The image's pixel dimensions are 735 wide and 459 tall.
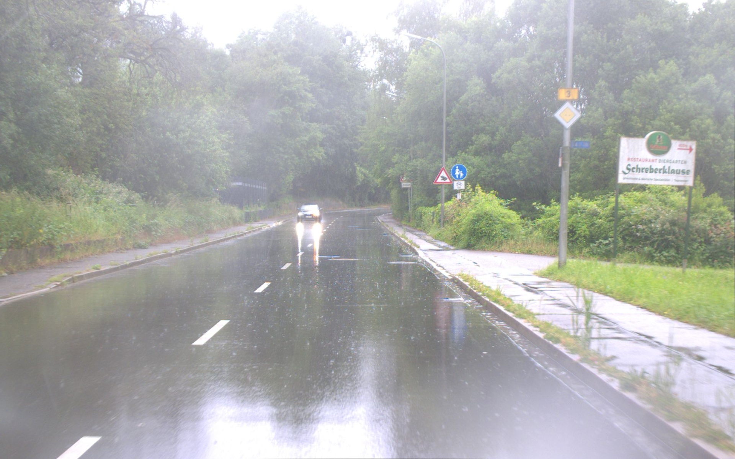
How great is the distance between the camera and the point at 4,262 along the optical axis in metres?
25.1

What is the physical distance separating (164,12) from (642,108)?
24807 mm

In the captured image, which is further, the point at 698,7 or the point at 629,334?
the point at 698,7

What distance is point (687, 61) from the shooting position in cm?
6753

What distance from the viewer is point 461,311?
48606 mm

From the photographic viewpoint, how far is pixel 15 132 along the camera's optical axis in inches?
1243

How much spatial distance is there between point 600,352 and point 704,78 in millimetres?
56507

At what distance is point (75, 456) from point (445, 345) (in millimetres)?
48687

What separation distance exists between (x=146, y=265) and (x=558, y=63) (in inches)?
1590

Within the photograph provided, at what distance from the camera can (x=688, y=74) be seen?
64964mm

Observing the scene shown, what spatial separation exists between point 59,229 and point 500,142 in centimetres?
4155

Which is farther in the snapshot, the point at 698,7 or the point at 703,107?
the point at 698,7

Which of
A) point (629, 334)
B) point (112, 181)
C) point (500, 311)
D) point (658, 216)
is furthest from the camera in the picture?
point (112, 181)

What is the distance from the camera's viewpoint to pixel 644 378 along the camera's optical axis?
394 inches

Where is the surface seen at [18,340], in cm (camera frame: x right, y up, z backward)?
(-706, -235, -2674)

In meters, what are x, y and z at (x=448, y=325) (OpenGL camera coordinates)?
(3.58, -4.30, -56.19)

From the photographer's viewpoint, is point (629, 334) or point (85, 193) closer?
point (629, 334)

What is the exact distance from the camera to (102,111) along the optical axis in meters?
42.4

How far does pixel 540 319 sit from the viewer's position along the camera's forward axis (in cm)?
1630

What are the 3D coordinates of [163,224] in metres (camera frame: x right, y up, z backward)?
(-6.99, 0.02, -45.59)

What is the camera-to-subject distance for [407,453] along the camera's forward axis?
319 inches

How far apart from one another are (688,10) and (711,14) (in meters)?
3.19

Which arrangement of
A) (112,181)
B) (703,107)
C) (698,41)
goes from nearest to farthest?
(112,181) → (703,107) → (698,41)
